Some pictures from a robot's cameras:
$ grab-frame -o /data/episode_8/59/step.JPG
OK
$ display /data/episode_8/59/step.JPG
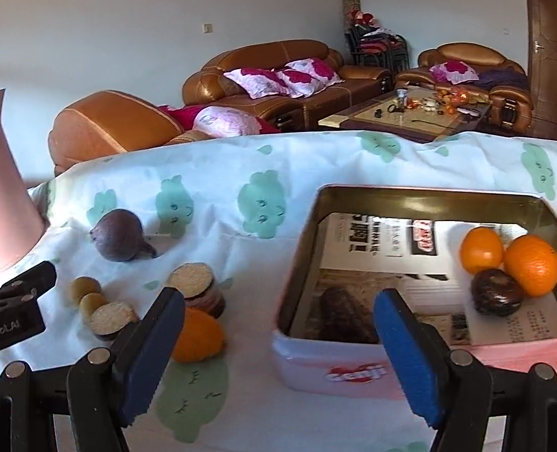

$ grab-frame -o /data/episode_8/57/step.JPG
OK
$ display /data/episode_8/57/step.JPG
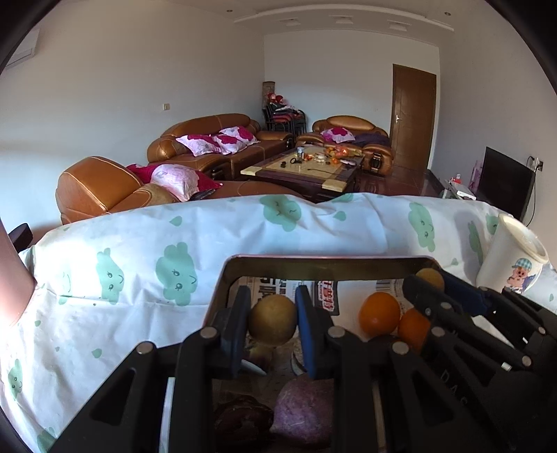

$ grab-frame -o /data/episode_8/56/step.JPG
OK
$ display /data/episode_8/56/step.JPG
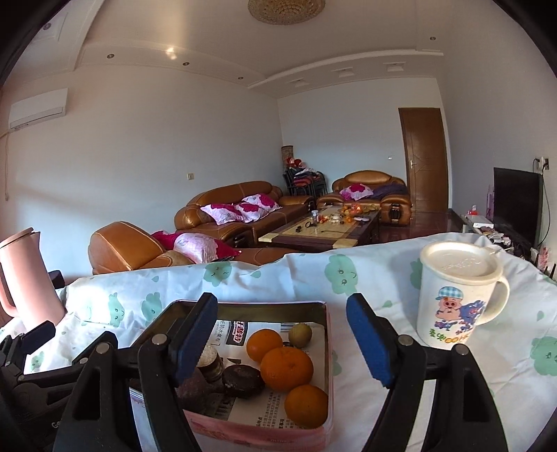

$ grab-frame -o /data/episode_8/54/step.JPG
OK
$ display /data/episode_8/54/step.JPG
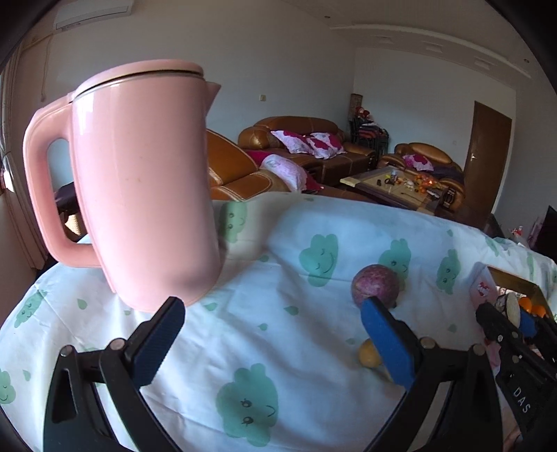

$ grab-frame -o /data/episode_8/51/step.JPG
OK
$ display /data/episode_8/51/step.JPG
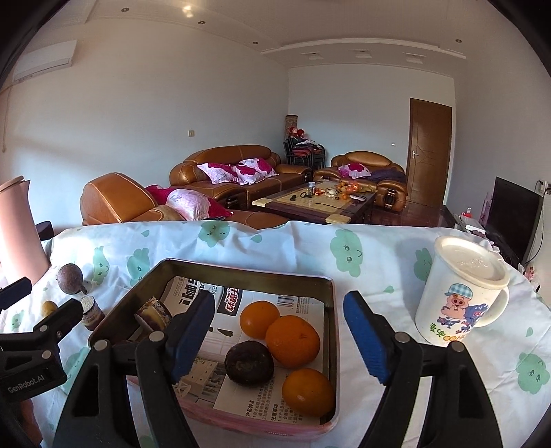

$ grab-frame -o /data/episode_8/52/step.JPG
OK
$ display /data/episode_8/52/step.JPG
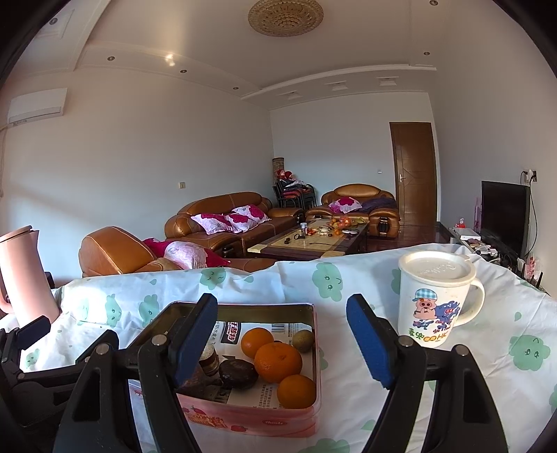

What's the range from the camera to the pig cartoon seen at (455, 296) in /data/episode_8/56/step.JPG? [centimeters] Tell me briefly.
I'd say 13.6 cm.
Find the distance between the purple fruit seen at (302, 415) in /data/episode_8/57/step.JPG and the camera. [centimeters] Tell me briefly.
The purple fruit seen at (302, 415) in /data/episode_8/57/step.JPG sits about 7.5 cm away.
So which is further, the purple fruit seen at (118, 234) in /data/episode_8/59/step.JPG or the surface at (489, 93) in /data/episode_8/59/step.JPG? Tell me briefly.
It's the surface at (489, 93) in /data/episode_8/59/step.JPG.
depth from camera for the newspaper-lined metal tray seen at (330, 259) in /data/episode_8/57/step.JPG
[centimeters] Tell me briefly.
Its depth is about 17.4 cm.
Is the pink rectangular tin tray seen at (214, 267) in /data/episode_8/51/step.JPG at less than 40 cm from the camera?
yes
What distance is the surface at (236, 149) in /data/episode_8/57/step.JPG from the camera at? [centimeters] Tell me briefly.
It's 236.0 cm away.
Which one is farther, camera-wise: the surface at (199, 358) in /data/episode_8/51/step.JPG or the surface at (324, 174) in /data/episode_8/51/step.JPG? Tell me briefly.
The surface at (324, 174) in /data/episode_8/51/step.JPG sits farther back.
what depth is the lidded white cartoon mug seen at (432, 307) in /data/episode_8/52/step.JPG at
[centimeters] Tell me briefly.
Depth: 16.9 cm.
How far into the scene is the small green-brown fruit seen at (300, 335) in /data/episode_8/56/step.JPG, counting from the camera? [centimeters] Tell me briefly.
About 21.1 cm from the camera.
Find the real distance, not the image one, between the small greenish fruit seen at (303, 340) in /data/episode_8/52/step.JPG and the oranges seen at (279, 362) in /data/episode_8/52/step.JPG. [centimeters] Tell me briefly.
~5.4 cm
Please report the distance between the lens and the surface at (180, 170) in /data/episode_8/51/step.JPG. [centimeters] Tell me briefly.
227.6 cm or so.
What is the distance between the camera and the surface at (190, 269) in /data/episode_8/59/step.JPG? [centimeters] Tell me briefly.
The depth is 21.0 cm.
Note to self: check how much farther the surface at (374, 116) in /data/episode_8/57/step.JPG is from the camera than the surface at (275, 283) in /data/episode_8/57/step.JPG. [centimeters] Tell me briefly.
by 300.9 cm
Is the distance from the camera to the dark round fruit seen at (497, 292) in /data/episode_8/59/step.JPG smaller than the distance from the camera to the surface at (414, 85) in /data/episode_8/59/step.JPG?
yes
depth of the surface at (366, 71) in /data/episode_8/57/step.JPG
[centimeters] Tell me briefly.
Its depth is about 276.5 cm.
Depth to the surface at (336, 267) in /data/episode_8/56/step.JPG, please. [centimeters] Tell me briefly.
Somewhere near 28.0 cm.
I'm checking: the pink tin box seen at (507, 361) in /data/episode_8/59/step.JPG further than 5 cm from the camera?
yes
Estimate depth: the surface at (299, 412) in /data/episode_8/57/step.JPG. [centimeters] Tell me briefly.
Approximately 7.6 cm.
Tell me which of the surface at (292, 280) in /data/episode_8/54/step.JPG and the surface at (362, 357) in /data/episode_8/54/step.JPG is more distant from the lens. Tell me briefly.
The surface at (292, 280) in /data/episode_8/54/step.JPG lies farther out.
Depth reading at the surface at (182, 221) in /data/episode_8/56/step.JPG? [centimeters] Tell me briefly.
I'd estimate 240.5 cm.
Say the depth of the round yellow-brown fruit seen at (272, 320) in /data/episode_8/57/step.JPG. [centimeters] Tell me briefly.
It's 9.7 cm away.
